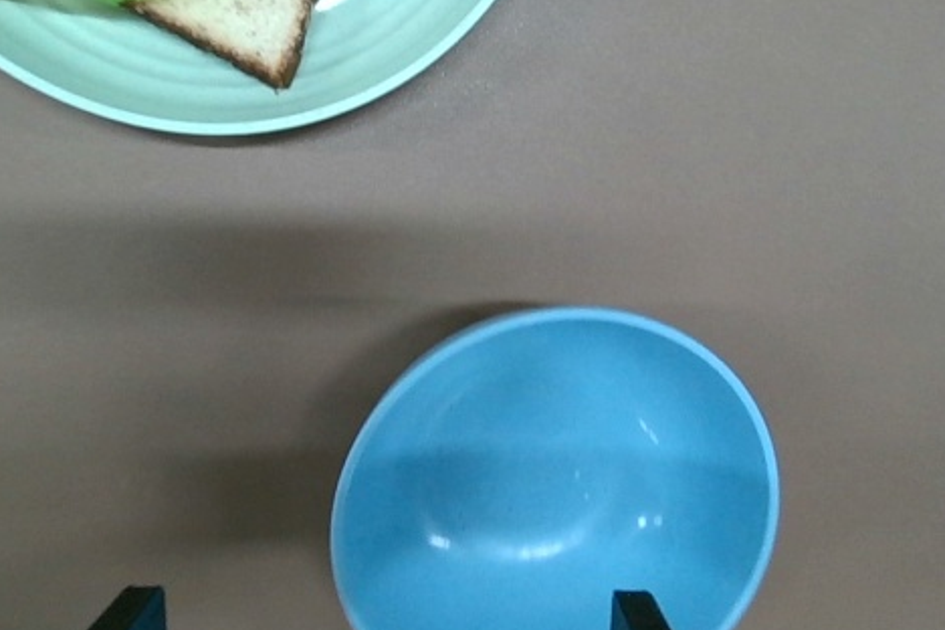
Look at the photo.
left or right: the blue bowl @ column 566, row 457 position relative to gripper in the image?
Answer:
right
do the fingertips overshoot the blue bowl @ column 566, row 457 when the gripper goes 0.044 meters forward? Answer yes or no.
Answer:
no
